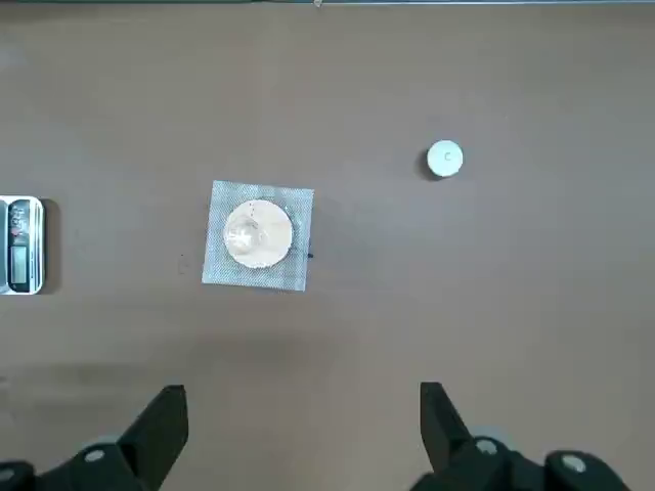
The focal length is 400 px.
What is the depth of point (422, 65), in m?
0.616
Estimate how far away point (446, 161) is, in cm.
58.4
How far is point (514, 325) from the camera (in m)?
0.617
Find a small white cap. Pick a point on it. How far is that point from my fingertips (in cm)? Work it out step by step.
Where the fingertips would meet: at (307, 386), depth ≈ 15.6 cm
Small white cap: at (444, 153), depth ≈ 58.4 cm
Ahead = object depth - fingertip depth = 58.4 - 15.6 = 42.8 cm
Right of the fingertips ≈ 17.9 cm
Down from the fingertips ≈ -19.2 cm
Distance = √(ahead² + right² + down²) = √(42.8² + 17.9² + (-19.2)²) = 50.2 cm
